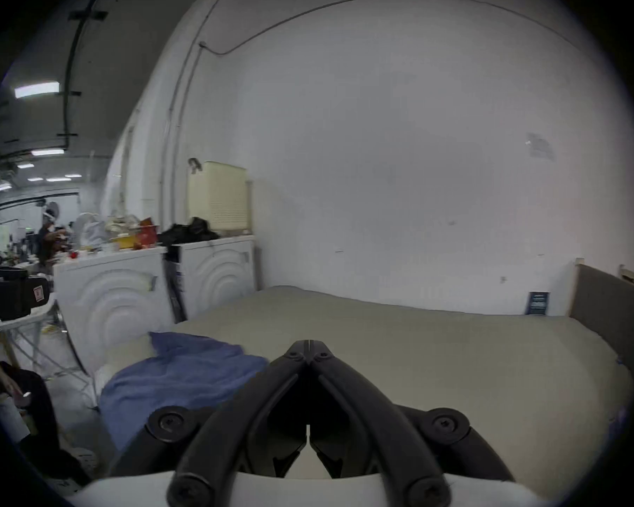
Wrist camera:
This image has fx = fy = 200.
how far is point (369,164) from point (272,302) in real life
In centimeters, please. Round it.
Around 94 cm.

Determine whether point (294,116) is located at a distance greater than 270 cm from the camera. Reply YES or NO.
NO.

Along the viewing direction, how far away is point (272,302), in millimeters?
Around 1053 mm.

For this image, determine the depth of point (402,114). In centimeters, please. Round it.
Around 89 cm.

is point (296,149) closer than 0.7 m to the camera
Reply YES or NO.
NO.

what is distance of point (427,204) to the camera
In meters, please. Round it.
Around 0.93 m.

